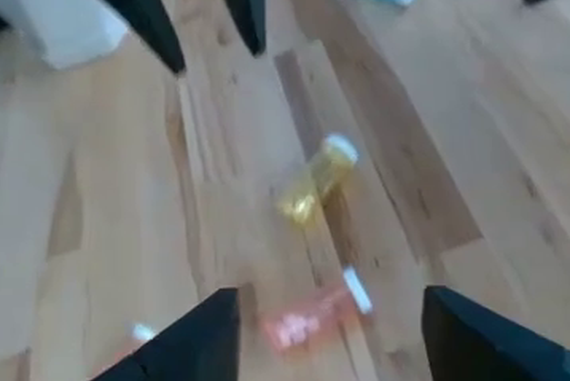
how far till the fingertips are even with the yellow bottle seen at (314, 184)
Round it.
25 cm along the approach axis.
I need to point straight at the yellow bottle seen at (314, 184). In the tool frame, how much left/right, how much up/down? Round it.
The gripper should go 1 cm right and 5 cm down.
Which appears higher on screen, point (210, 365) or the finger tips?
In the frame, the finger tips appear higher than point (210, 365).
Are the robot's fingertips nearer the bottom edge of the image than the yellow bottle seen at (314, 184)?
Yes.
